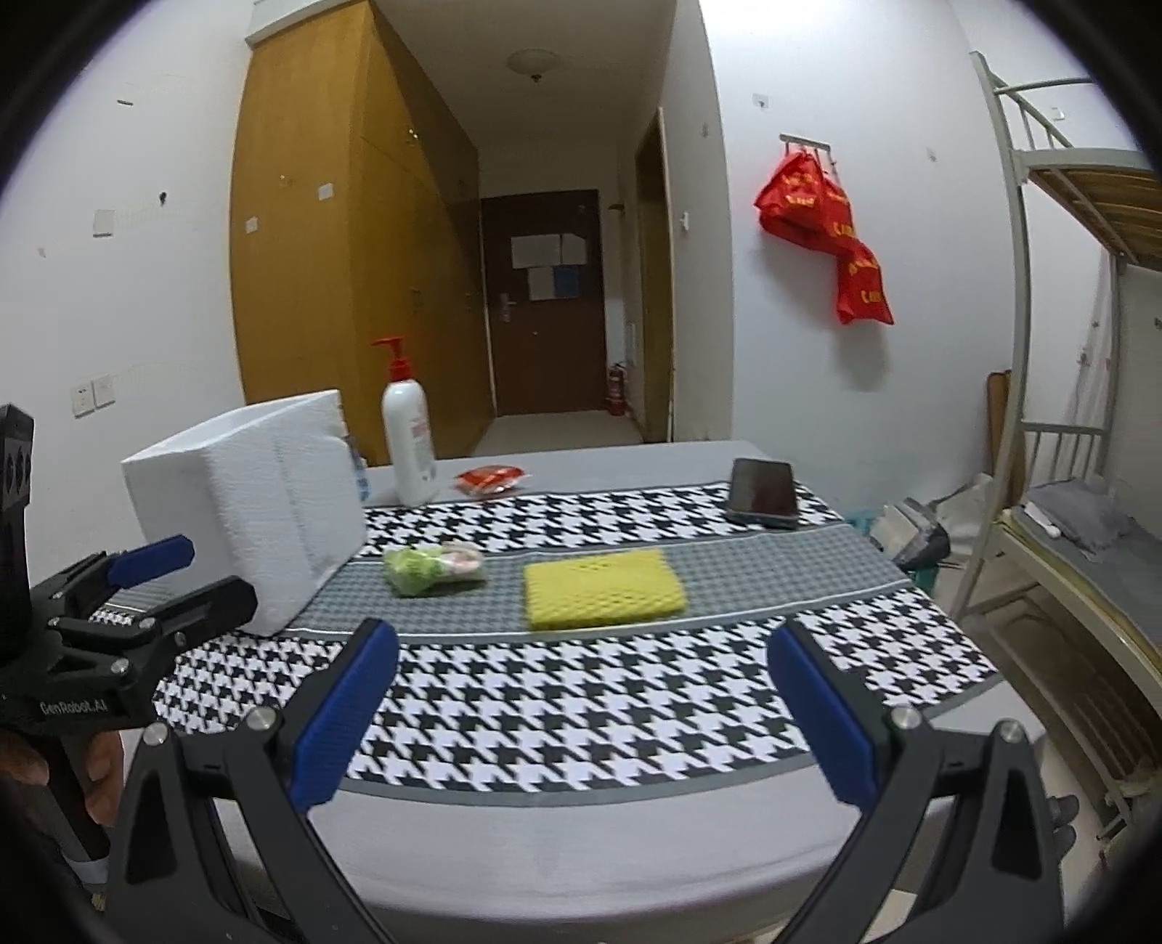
> If someone blew on the white foam box at x=260, y=486 from the side facing the middle of the photo, which way would it drift in the image, left or right?
left
> Would swinging the camera right bring the white foam box at x=260, y=486 closer to the middle of the image?
no
